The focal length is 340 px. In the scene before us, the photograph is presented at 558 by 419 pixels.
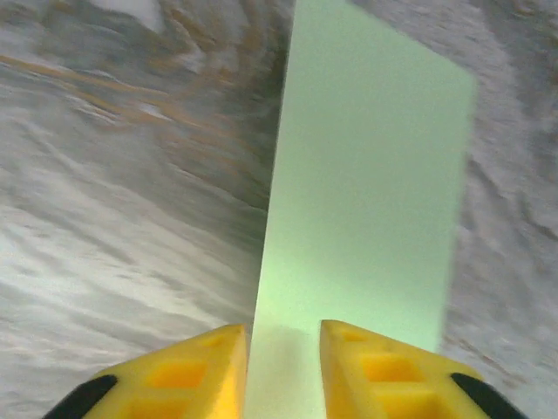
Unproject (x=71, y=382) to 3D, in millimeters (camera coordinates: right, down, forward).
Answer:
(-71, 58, 114)

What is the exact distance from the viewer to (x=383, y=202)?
0.138 meters

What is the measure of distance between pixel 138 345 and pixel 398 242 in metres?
0.107

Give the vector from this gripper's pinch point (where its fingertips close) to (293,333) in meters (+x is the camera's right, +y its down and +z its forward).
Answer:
(0.004, 0.011, 0.035)

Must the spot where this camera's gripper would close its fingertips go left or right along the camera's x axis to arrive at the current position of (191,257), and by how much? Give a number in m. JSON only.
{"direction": "left", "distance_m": 0.033}

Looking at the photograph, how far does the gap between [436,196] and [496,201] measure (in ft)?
0.132

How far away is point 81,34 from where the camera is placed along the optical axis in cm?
10.7

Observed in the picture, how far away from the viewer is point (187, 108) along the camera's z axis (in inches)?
4.67

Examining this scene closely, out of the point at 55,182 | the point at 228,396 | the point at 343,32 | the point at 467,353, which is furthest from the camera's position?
the point at 467,353

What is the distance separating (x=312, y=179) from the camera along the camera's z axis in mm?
127

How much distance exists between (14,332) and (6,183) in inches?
1.86

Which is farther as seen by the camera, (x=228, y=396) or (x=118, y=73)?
(x=118, y=73)

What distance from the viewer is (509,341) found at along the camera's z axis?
17.3cm

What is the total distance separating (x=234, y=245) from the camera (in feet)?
0.417

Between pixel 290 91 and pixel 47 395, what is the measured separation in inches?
5.25

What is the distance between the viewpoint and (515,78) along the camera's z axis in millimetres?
161

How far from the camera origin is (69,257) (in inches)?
4.37

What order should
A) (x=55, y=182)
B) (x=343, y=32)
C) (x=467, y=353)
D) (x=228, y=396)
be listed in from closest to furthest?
(x=228, y=396) < (x=55, y=182) < (x=343, y=32) < (x=467, y=353)

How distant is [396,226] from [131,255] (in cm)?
10.3

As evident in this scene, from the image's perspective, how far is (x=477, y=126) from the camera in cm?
15.7

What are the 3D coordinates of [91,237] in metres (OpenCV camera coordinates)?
(-0.063, 0.009, 0.113)

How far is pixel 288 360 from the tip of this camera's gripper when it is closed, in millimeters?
41

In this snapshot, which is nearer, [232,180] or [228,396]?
[228,396]

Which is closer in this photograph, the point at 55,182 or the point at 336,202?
the point at 55,182

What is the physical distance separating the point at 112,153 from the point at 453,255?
0.491ft

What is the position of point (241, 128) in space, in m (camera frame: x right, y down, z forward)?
(-0.014, -0.030, 0.125)

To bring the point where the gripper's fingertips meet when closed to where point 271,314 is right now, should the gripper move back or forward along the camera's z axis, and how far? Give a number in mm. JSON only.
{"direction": "forward", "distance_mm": 31}
